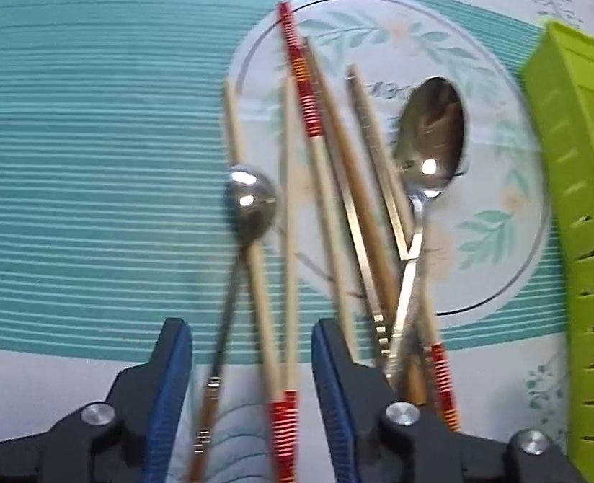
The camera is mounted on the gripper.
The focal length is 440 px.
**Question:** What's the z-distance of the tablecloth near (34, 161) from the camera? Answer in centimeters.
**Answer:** Around 18 cm.

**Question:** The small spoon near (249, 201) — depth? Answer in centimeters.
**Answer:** Around 19 cm.

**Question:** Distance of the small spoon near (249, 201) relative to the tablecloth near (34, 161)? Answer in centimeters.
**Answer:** Around 10 cm.

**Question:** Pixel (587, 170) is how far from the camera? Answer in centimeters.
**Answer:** Around 21 cm.

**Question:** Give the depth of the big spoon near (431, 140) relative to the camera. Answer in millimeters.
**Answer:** Around 209 mm.

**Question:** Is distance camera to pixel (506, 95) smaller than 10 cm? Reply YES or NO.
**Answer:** NO.

